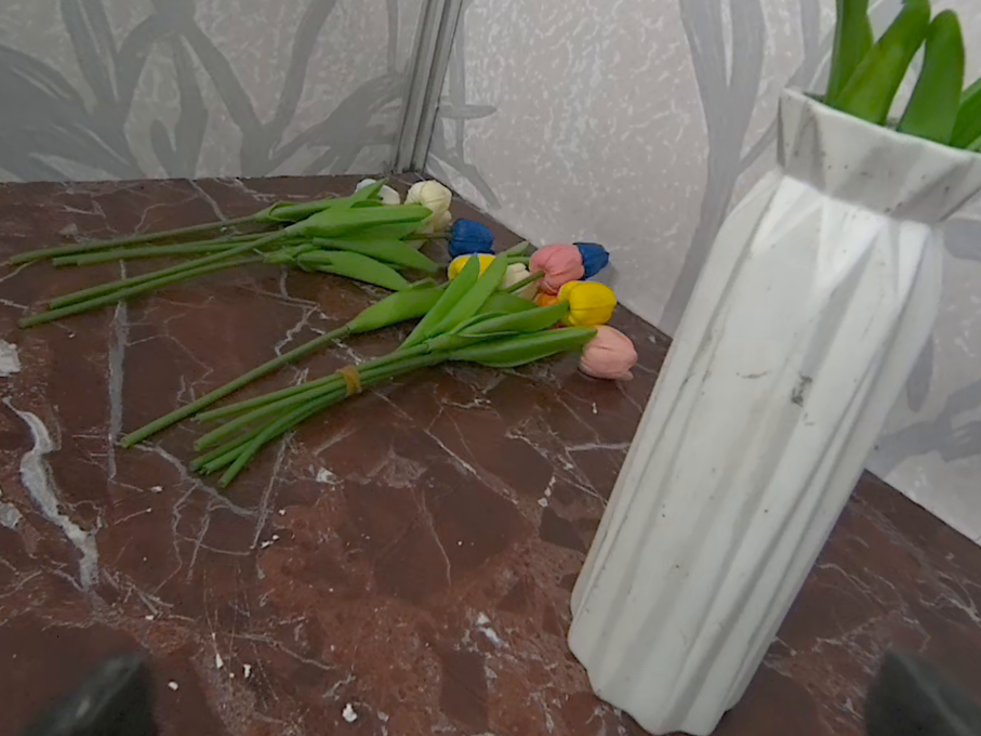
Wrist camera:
If you pull the white ribbed vase at [806, 325] toward the centre of the photo, on which side of it are you, left or right? -> left
Moving sideways at a steady speed, the white ribbed vase at [806, 325] would exit the picture quickest by heading which way, left or right? -> right
